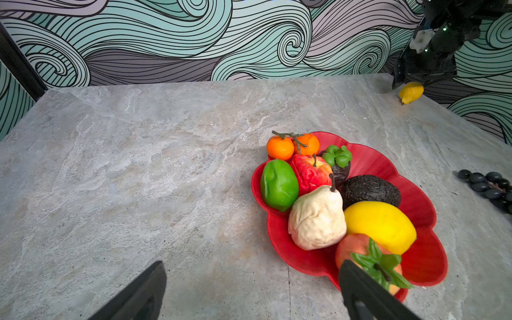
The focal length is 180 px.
Query: To get the avocado at (363, 188) out of the picture by the longest sideways route, do I slide it left or right?
(A) left (B) right
Result: A
Query: Suppose the photo fades out column by column, beginning on the left. Is the red scalloped fruit bowl at (424, 260) gone before the middle of the picture?
(A) yes (B) no
Result: B
